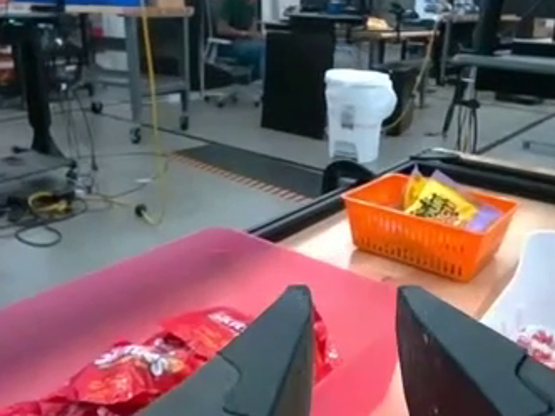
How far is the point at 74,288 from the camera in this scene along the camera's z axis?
35.7cm

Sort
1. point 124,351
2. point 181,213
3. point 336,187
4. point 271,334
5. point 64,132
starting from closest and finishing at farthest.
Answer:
point 271,334
point 124,351
point 336,187
point 181,213
point 64,132

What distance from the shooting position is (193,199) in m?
3.15

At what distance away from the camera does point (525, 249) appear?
0.40 m

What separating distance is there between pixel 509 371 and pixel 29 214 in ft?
10.33

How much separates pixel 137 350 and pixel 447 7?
16.802 feet

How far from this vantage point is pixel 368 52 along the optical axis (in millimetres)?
4702

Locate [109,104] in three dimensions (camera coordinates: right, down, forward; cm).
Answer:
(-155.9, -96.4, 513.3)

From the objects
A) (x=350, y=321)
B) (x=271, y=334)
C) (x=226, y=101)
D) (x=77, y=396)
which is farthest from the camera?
(x=226, y=101)

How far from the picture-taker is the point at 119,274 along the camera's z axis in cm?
38.3

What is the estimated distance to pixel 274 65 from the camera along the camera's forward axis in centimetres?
449.1

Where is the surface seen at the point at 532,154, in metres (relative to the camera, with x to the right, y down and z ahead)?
(1.726, -0.362, 3.571)

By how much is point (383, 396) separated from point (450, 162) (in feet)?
1.82

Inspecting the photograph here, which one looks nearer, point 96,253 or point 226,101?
point 96,253

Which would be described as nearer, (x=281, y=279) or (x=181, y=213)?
(x=281, y=279)

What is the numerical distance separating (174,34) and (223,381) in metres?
4.80

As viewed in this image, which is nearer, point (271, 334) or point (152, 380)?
point (271, 334)

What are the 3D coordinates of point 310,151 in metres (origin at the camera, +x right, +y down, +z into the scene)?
(0.252, -0.433, 4.144)

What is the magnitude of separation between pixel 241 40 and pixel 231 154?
1.71 m

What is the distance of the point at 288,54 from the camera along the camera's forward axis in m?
4.39

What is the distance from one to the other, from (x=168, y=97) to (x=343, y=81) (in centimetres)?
192.3

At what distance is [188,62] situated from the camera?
4.58 meters

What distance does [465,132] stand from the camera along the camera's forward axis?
125.7 cm
